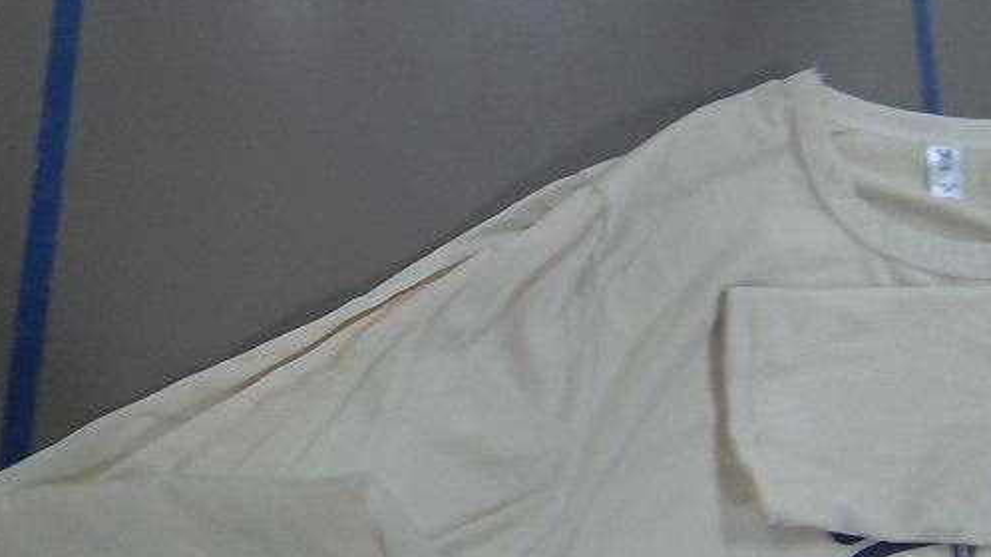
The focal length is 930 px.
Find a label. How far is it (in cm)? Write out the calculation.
Pixel: (944, 160)
Endpoints: (946, 146), (946, 197)
Apparent span = 197 - 146 = 51 px
True span ≈ 2.6 cm
Depth = focal length · true span / apparent span = 930 · 2.6 / 51 = 47.4 cm
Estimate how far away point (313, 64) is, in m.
0.37
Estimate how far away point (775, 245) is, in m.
0.41
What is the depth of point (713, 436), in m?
0.38
